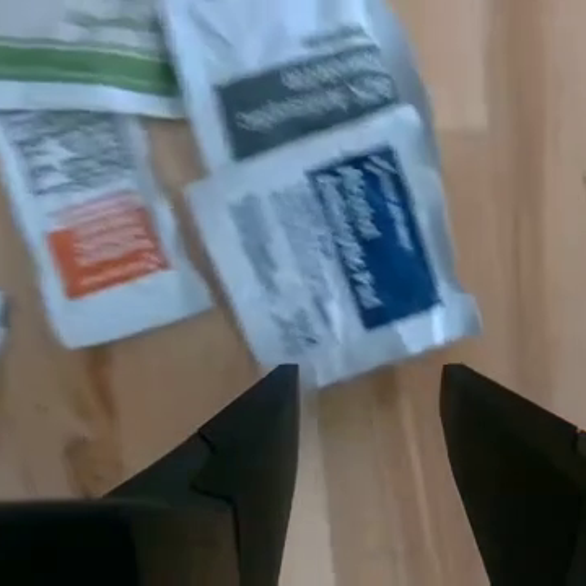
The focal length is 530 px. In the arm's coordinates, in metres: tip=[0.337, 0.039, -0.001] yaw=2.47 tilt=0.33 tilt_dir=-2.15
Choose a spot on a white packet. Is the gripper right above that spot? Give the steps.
White packet: pixel (119, 279)
Going straight down, the gripper lands at: (376, 376)
Error right in the image ≈ -0.055 m
Error up in the image ≈ 0.021 m
Image right, in the arm's axes = (cos(yaw), sin(yaw)) = (cos(2.47), sin(2.47)) = (-0.783, 0.622)
Image up, in the arm's axes = (-sin(yaw), cos(yaw)) = (-0.622, -0.783)
Move = error right × image right + error up × image up = -0.055 × (-0.783, 0.622) + 0.021 × (-0.622, -0.783) = (0.030, -0.051) m
Goal = tip + move = (0.337, 0.039) + (0.030, -0.051) = (0.367, -0.012) m
Length of the move = √(0.030² + (-0.051)²) = 0.059 m
Lined up (within 0.02 m)? 0.059 ≥ 0.02, so no
